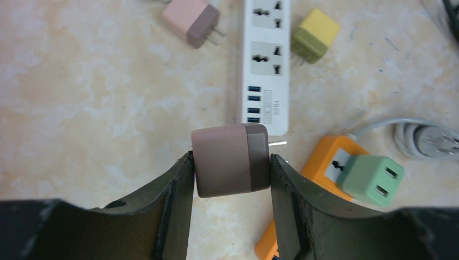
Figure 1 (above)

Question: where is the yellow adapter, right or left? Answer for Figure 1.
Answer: right

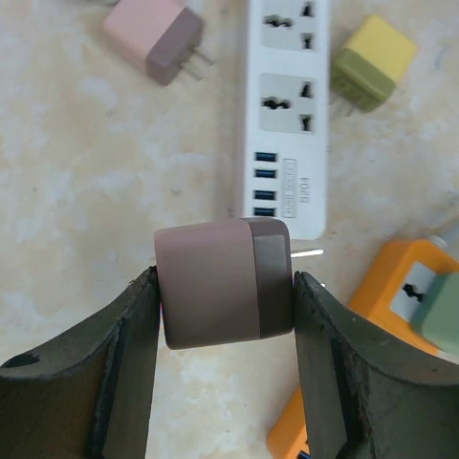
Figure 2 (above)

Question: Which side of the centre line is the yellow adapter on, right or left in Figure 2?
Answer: right

